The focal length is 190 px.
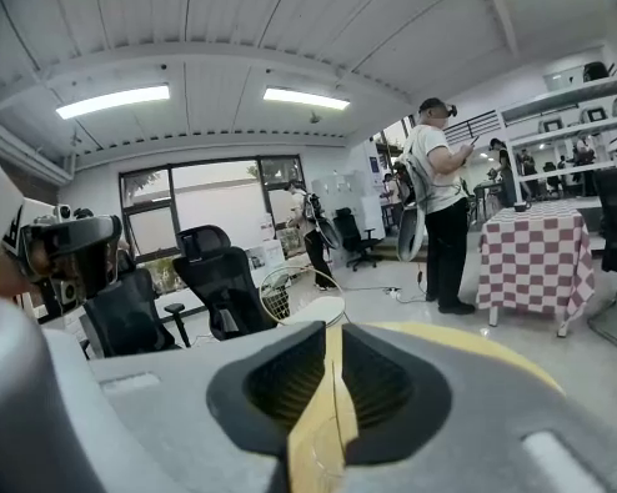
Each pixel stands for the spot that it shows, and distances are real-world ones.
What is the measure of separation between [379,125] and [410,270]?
321.0 cm

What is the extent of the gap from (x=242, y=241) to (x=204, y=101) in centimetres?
268.6

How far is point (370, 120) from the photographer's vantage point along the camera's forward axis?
365.3 centimetres

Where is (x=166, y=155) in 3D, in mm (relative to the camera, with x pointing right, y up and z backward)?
(-2801, 1702, -3033)

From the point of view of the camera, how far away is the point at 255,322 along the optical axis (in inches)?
47.51

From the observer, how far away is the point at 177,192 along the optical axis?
3322mm

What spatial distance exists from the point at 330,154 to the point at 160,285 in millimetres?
4929

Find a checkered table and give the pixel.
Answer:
(537,260)

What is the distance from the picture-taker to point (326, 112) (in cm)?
318.6

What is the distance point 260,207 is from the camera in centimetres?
412.7

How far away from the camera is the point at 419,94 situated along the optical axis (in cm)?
256.8

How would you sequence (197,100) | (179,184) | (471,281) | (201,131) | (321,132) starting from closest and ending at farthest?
(471,281), (197,100), (201,131), (179,184), (321,132)

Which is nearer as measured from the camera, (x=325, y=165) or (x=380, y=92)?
(x=380, y=92)

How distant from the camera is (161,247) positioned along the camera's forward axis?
3260mm

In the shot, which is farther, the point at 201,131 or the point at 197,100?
the point at 201,131

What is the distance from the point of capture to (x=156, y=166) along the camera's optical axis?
3062mm

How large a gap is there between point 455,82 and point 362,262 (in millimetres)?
3885

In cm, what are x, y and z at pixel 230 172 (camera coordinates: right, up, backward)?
(-169.9, 155.1, -377.9)
